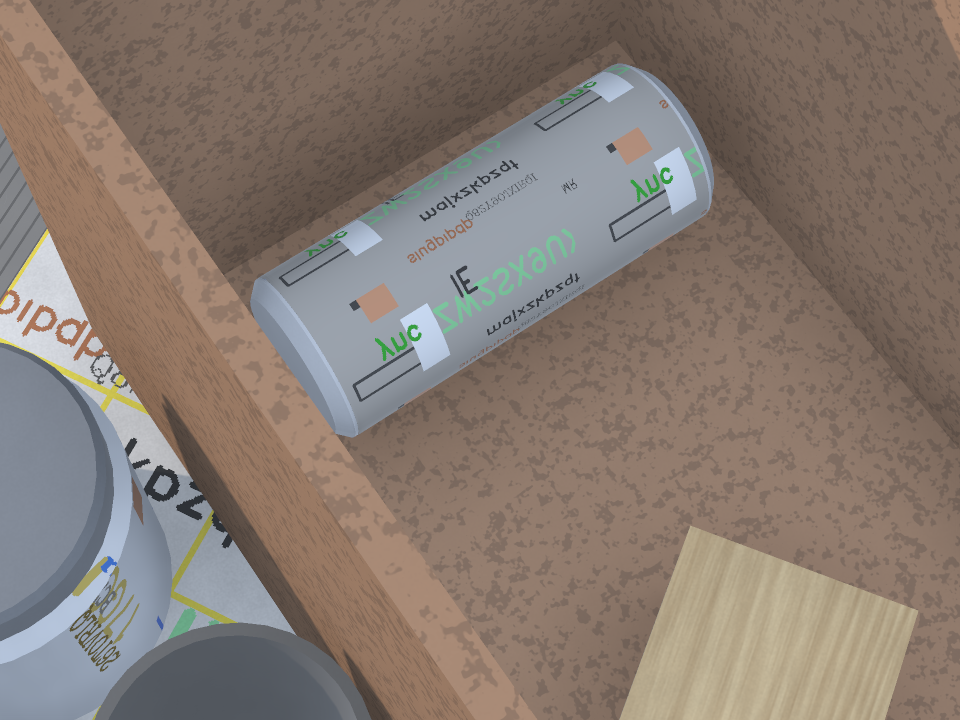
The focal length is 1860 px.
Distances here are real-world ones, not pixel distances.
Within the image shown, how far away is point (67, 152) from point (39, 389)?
0.357ft

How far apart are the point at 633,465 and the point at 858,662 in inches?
4.22

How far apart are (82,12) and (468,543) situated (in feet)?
0.643

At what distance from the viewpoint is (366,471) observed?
54.7 centimetres

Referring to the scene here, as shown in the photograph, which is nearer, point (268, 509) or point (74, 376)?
point (268, 509)

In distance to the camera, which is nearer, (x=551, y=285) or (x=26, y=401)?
(x=26, y=401)

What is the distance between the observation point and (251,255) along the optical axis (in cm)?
57.2

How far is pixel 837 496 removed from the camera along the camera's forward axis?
0.546 meters

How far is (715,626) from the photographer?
1.534 feet

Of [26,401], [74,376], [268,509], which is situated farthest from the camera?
[74,376]

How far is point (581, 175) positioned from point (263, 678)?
171 millimetres

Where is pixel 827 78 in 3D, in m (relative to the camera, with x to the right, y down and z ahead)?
(0.093, -0.075, 0.498)

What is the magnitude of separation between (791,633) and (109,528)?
172 mm

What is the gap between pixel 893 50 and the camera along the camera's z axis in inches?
18.14

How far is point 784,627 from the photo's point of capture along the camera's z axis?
46.8cm

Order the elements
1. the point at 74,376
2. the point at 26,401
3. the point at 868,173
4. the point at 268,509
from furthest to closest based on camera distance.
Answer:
the point at 74,376
the point at 868,173
the point at 26,401
the point at 268,509

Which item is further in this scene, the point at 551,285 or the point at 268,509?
the point at 551,285

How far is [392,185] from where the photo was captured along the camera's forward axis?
0.584 m

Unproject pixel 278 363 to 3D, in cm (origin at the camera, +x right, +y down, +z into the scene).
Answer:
(-3.5, 0.1, 32.5)

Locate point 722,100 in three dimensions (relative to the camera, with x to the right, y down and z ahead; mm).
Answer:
(73, -78, 561)

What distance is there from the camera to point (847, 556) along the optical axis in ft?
1.767

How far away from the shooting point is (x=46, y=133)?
0.376 m

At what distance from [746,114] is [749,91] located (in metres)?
0.011
